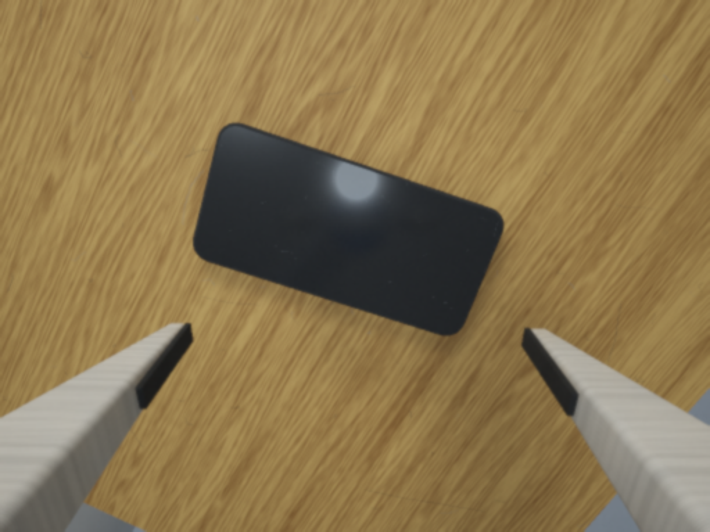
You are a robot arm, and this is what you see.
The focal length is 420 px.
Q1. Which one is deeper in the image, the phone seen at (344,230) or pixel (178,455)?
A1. pixel (178,455)

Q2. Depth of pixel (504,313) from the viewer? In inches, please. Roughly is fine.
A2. 10 inches

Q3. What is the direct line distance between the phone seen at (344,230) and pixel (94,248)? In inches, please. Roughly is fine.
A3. 6 inches

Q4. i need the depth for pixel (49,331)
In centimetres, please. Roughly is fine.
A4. 25 centimetres

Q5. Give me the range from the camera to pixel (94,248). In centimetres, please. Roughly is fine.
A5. 24 centimetres

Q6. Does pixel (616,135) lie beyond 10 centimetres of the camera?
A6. yep

